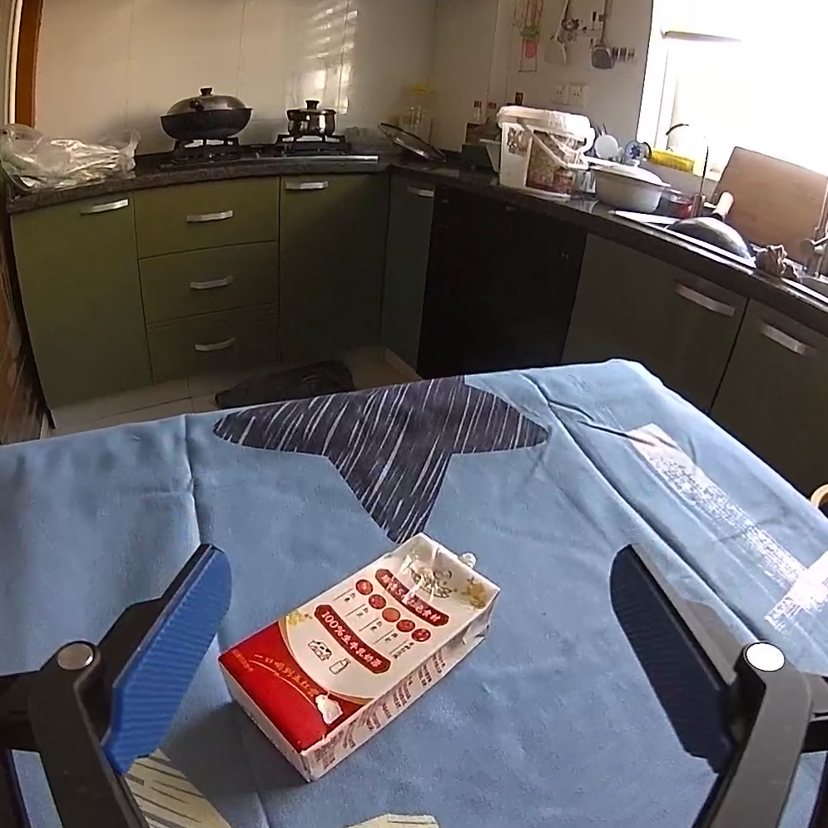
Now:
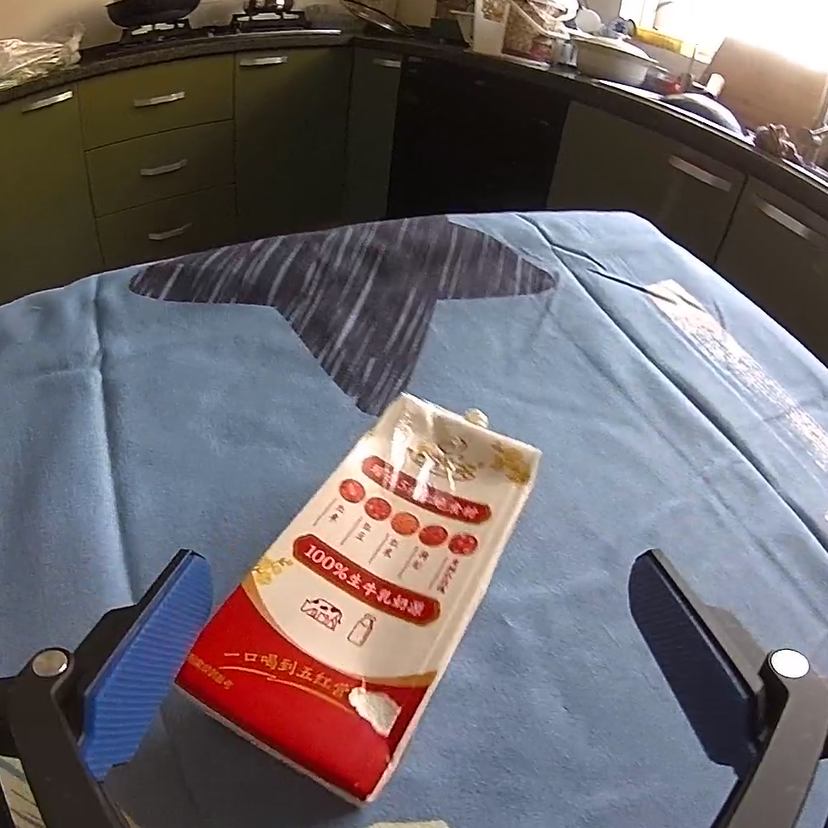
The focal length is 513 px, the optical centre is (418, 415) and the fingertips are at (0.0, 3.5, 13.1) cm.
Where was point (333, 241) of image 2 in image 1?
[372, 403]
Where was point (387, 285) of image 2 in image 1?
[414, 441]
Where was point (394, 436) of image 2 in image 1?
[405, 560]
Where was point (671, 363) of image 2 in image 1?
[640, 498]
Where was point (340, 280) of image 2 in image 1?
[378, 436]
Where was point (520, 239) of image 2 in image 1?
[522, 398]
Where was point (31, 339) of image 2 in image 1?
[134, 463]
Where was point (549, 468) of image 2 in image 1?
[527, 583]
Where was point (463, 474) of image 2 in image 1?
[441, 593]
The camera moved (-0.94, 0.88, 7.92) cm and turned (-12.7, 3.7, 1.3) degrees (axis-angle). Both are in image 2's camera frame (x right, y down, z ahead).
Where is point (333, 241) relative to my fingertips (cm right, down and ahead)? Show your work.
In image 1: (372, 403)
Lens distortion: too large to triangulate
Estimated depth ≈ 26.6 cm
Right of the camera ≈ -4.7 cm
Down from the camera ≈ -9.5 cm
Offset = (right, down, depth) − fingertips = (-4.7, -9.5, 26.6) − (0.0, 3.5, 13.1) = (-4.7, -13.0, 13.5) cm
If I closed now, would that point be between the fingertips? no
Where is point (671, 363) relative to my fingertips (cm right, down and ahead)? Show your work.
In image 1: (640, 498)
Lens distortion: significant, but it mostly cancels in the depth
Corrected for the turn = (640, 498) rotated by (12.7, -3.7, -1.3) degrees = (600, 378)
Shift in x = 600 − 671 = -71 px
Pixels from centre = 600 − 418 = 182 px
Depth = (focal length × move right − pixels from centre × move ahead) / shift = (513 × (-0.94) − 182 × 7.92) / (-71) = (-482.22 − 1441.44) / (-71) = -1923.66 / (-71) = 27.1 cm
Right of the camera ≈ 14.7 cm
Down from the camera ≈ -3.0 cm
Offset = (right, down, depth) − fingertips = (14.7, -3.0, 27.1) − (0.0, 3.5, 13.1) = (14.7, -6.5, 14.0) cm
If I closed now, would that point be between the fingertips? no
